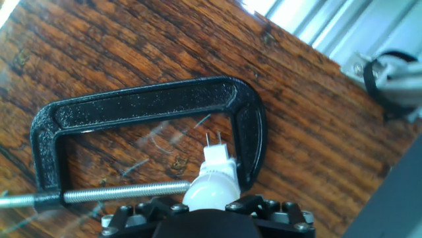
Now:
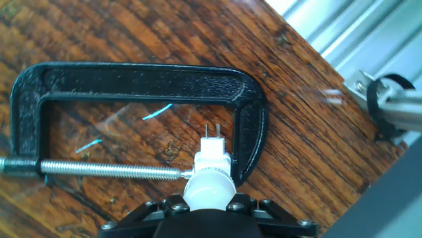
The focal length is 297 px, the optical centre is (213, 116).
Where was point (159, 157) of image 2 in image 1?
[169, 172]
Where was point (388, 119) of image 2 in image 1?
[390, 99]
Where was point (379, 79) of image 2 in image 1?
[376, 59]
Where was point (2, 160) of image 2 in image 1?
[31, 197]
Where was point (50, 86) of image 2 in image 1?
[61, 122]
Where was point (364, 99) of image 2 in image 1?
[363, 82]
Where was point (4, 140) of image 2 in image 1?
[33, 178]
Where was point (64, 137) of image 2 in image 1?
[82, 167]
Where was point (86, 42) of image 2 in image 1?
[87, 77]
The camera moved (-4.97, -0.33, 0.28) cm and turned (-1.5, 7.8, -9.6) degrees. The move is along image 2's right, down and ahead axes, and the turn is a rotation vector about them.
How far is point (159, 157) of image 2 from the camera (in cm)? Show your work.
In image 1: (169, 172)
Lens distortion: small
With the camera's turn undone = (169, 172) rotated by (1.5, -7.8, 9.6) degrees = (119, 154)
Disparity in x = 119 - 159 = -40 px
Pixels from centre = 119 - 213 = -94 px
Depth = (focal length × move right - pixels from centre × move ahead) / disparity = (297 × (-4.97) - (-94) × 0.28) / (-40) = (-1476.09 - (-26.32)) / (-40) = -1449.77 / (-40) = 36.2 cm
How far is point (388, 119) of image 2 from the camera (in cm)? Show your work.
In image 1: (390, 99)
Lens distortion: small
With the camera's turn undone = (390, 99) rotated by (1.5, -7.8, 9.6) degrees = (340, 117)
Disparity in x = 340 - 388 = -48 px
Pixels from centre = 340 - 213 = 127 px
Depth = (focal length × move right - pixels from centre × move ahead) / disparity = (297 × (-4.97) - 127 × 0.28) / (-48) = (-1476.09 - 35.56) / (-48) = -1511.65 / (-48) = 31.5 cm
